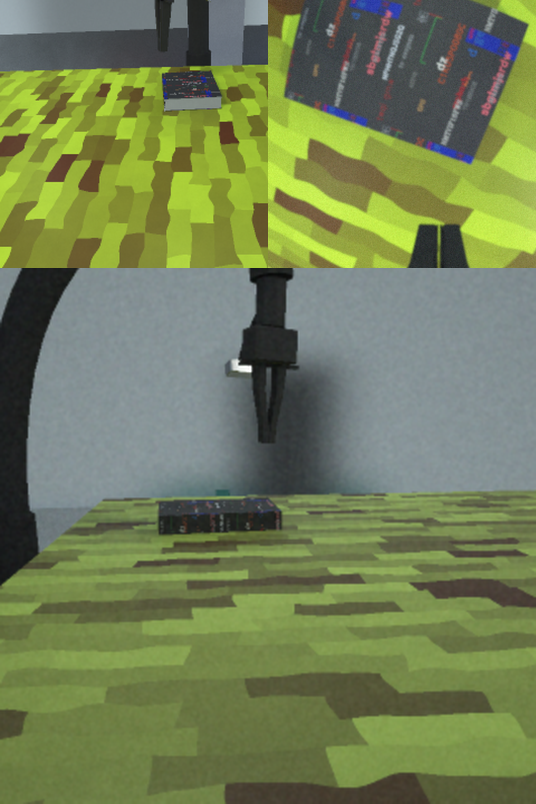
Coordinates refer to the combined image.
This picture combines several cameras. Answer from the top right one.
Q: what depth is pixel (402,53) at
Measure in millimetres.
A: 222 millimetres
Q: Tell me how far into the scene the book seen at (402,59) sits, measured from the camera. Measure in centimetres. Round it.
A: 22 centimetres
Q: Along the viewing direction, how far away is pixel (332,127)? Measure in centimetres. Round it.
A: 30 centimetres
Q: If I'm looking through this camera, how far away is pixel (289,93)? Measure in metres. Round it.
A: 0.26 metres
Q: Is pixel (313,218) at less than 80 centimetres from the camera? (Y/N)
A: Y
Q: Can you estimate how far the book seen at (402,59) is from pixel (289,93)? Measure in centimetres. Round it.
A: 13 centimetres
